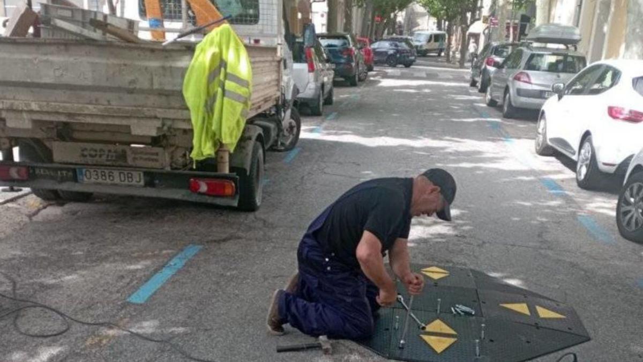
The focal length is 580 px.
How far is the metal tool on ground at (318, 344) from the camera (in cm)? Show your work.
Edges: (276, 346), (332, 348)
Real size ≈ 33.5 cm
Size in pixels = √((332 - 276)² + (348 - 346)²) = 56 px
Depth = focal length · real size / size in pixels = 580 · 33.5 / 56 = 347.0 cm
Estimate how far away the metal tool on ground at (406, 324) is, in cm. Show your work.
Edges: (413, 294), (400, 349)
Real size ≈ 35.3 cm
Size in pixels = √((413 - 400)² + (349 - 294)²) = 57 px
Depth = focal length · real size / size in pixels = 580 · 35.3 / 57 = 359.2 cm
